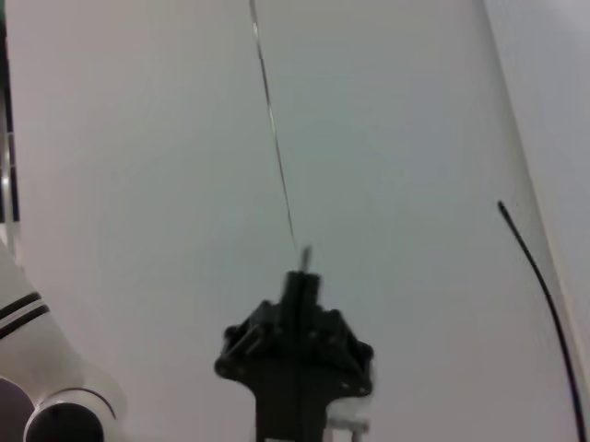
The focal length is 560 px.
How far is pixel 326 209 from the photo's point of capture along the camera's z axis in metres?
0.84

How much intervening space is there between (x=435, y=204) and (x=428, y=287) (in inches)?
4.91

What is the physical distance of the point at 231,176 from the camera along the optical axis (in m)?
0.84

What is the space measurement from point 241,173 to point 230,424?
0.36m

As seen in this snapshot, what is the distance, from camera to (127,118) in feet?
2.80

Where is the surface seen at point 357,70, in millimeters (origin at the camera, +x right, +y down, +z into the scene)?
(87, -236, 869)

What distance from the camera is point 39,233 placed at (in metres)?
0.82

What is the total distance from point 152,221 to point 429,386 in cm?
46.9

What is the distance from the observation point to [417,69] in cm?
87.0

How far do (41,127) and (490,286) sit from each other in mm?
708

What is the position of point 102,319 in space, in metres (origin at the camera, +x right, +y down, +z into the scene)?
(-0.284, 0.139, 0.806)

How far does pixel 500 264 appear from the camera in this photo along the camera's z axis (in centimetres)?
82.8

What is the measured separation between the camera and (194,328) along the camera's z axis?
81.0 cm

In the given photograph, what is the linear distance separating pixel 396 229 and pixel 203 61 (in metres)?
0.40

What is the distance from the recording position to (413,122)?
85.7 centimetres

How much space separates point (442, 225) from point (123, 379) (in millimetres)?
511

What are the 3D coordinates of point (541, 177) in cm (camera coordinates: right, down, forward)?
(34.9, -6.6, 81.7)

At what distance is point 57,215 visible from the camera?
826 millimetres
